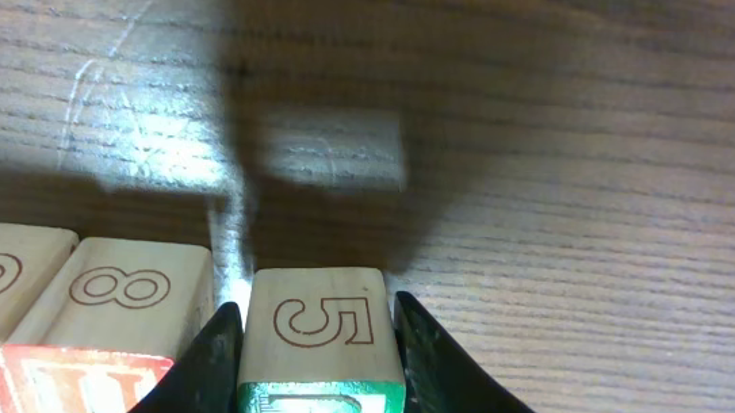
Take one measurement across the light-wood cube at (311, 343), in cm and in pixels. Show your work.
Real size ≈ 2.9 cm
Endpoints: (244, 343), (395, 343)
Apparent size = 395 − 244 = 151 px
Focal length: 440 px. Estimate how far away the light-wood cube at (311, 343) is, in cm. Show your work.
Distance from the camera = focal length × real size / apparent size = 440 × 2.9 / 151 = 8.5 cm
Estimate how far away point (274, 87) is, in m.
0.082
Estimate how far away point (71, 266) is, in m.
0.090
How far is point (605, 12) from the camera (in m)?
0.075
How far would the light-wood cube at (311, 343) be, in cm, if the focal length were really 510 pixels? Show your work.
Distance from the camera = focal length × real size / apparent size = 510 × 2.9 / 151 = 9.8 cm
